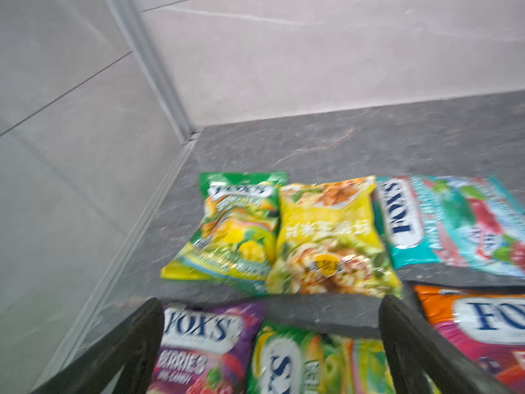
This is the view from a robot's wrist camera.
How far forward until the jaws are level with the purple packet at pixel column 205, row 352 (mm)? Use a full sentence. The forward distance from the fingertips along the gripper's pointing direction to the purple packet at pixel column 205, row 352 is 53 millimeters.
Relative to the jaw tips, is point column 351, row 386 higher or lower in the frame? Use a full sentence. Point column 351, row 386 is lower in the frame.
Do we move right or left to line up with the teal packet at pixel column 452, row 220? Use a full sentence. To center on the teal packet at pixel column 452, row 220, the arm must translate right.
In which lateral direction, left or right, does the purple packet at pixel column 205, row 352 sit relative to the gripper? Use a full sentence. Horizontally, the purple packet at pixel column 205, row 352 is offset from the gripper to the left.
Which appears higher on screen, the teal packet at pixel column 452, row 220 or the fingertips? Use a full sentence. In the image, the teal packet at pixel column 452, row 220 appears higher than the fingertips.
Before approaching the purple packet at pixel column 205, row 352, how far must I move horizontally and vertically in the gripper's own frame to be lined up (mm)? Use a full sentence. To line the gripper up with the purple packet at pixel column 205, row 352 in its own frame, it should move 58 millimeters to the left and 125 millimeters down.
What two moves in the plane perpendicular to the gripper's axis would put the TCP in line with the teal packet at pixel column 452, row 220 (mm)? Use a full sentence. The in-plane displacement from the gripper axis to the teal packet at pixel column 452, row 220 amounts to 190 millimeters to the right and 45 millimeters down.
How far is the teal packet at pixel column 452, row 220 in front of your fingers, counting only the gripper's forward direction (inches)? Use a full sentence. The forward distance from the fingertips along the gripper's pointing direction to the teal packet at pixel column 452, row 220 is 4.9 inches.
